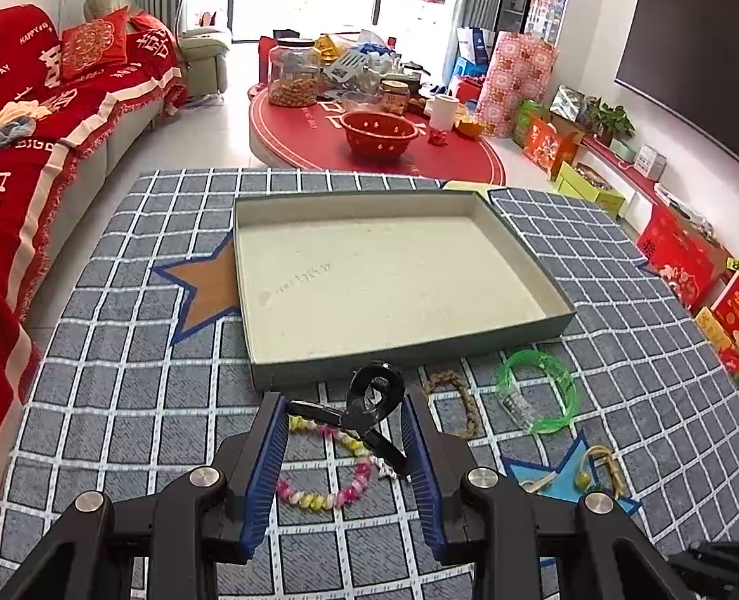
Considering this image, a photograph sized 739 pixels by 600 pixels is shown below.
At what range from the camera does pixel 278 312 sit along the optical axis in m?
0.32

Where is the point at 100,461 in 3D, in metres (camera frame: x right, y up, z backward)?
(-0.179, -0.109, -0.201)

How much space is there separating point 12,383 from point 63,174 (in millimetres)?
584

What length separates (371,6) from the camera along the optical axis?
3654 millimetres

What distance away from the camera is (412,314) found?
340 mm

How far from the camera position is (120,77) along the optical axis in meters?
1.25

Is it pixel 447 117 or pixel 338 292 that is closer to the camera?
pixel 338 292

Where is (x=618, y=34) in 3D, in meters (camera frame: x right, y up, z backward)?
(1.677, 1.736, -1.739)

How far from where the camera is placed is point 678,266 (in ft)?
4.27

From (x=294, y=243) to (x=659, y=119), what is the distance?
7.879 feet

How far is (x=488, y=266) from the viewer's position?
41.3cm

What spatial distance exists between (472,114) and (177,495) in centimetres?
287.3

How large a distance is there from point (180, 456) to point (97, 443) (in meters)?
0.07

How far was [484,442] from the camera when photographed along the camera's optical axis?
0.861 ft

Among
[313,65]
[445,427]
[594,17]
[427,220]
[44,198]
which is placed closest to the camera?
[445,427]

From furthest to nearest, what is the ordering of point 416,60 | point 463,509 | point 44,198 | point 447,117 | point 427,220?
1. point 416,60
2. point 447,117
3. point 44,198
4. point 427,220
5. point 463,509

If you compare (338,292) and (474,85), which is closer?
(338,292)

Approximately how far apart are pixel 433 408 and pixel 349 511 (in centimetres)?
10.0

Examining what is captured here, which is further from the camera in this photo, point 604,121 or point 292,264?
point 604,121

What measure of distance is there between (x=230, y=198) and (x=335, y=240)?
0.500 ft

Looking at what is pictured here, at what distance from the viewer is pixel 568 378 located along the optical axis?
0.999 feet

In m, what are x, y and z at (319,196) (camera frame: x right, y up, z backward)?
(-0.053, 0.111, -0.406)

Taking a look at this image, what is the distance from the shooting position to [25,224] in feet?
2.11
